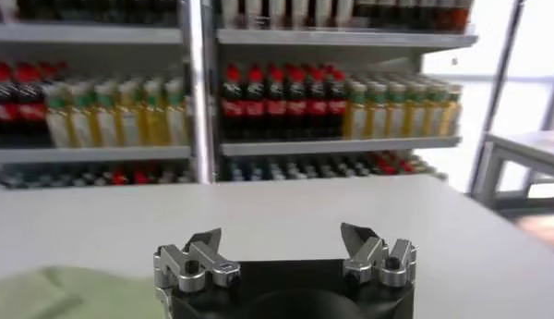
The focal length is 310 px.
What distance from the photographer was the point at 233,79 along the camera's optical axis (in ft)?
3.233

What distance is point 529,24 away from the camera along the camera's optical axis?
5.664ft

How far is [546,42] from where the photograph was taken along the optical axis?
177.5 cm

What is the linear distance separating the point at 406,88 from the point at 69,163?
131.6 cm

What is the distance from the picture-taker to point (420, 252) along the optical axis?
383mm

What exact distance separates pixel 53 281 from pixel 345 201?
0.409m

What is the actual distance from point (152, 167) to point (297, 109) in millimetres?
585

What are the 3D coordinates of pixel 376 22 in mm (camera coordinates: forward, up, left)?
(1028, 454, -330)

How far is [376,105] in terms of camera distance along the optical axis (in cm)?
107.1

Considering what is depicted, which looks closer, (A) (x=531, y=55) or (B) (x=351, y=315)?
(B) (x=351, y=315)

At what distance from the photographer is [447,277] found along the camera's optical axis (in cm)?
34.1

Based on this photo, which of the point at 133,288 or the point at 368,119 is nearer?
the point at 133,288

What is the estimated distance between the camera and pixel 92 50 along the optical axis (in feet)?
3.976

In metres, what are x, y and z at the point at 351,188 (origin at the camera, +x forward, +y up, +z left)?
(0.563, -0.053, -0.137)

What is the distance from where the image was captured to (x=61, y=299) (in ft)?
0.975

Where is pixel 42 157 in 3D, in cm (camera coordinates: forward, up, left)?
(94.4, 0.6, 73.1)

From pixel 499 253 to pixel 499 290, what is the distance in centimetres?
7.8

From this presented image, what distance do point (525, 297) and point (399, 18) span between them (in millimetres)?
955

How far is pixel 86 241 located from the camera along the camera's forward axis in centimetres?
39.0

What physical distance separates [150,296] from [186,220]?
0.487 ft

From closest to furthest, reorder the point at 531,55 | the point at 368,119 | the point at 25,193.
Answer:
the point at 25,193
the point at 368,119
the point at 531,55

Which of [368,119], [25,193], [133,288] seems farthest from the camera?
[368,119]

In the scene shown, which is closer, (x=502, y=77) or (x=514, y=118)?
(x=502, y=77)
